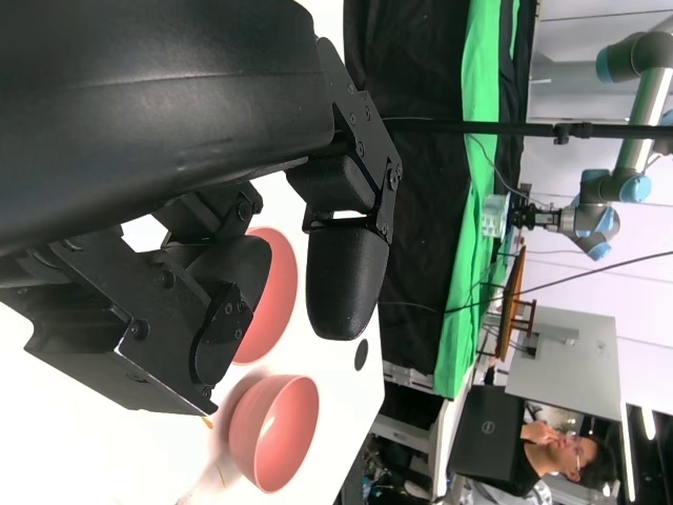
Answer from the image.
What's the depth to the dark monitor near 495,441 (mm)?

Approximately 1448 millimetres.

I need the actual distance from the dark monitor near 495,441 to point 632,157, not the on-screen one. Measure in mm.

That's roughly 1007 millimetres.

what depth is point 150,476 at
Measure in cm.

Close to 34.0 centimetres.

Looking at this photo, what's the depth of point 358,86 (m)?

Its depth is about 0.888 metres.

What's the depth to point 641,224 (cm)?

Estimated at 188.8 centimetres.

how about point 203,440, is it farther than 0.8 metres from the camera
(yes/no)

no

